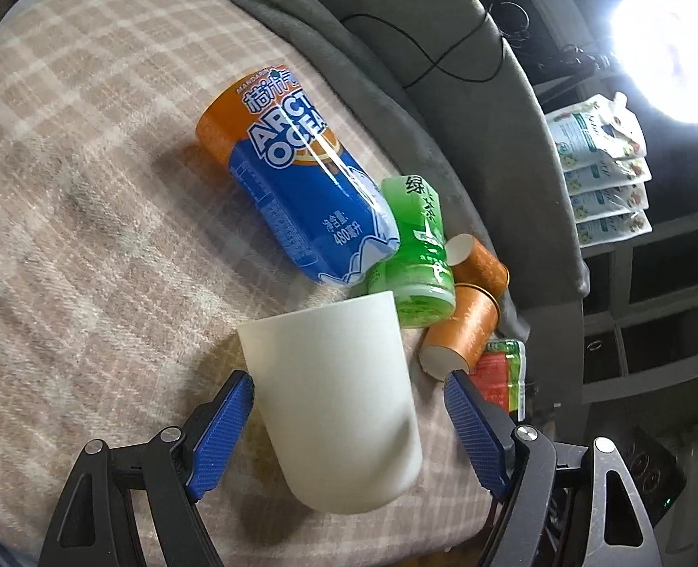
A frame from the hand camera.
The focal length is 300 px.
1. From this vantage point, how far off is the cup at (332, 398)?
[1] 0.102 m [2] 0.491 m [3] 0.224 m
1
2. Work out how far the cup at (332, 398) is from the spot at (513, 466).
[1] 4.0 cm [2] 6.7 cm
2
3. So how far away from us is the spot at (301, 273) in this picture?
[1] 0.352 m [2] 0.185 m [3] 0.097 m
2
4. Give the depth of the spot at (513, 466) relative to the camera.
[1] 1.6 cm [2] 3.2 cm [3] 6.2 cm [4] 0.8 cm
3
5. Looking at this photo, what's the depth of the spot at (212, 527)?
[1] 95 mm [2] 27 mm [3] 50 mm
1
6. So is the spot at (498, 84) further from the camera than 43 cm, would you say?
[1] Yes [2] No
2
